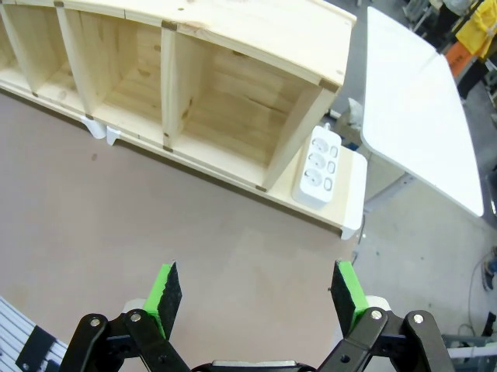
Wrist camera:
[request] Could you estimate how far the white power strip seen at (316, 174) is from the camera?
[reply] about 52.9 centimetres
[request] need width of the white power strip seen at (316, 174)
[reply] about 7.7 centimetres
